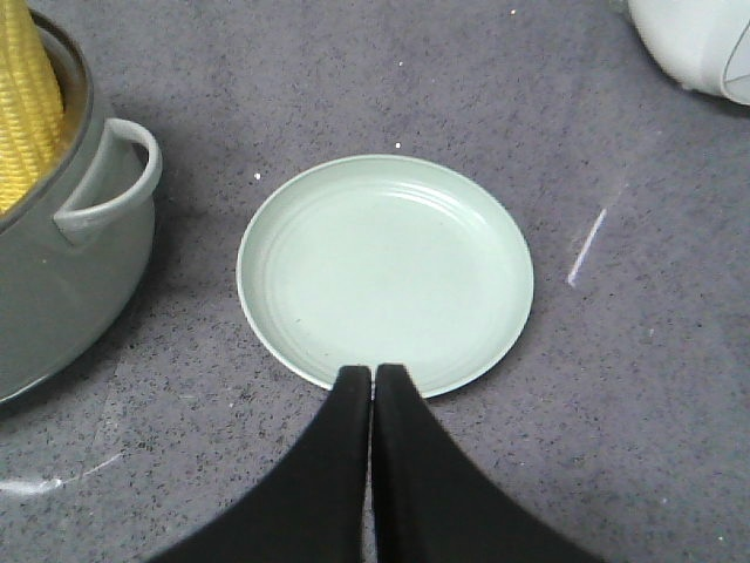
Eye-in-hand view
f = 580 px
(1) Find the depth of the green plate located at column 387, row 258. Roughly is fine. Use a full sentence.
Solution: Looking through the camera, the green plate located at column 387, row 258 is about 41cm away.
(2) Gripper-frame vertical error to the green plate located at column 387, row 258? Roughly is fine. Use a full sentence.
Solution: In the gripper frame, the vertical correction needed to align with the green plate located at column 387, row 258 is 7cm down.
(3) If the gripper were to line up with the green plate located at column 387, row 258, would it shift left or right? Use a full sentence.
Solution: Aligning the TCP with the green plate located at column 387, row 258 requires a shift to the right.
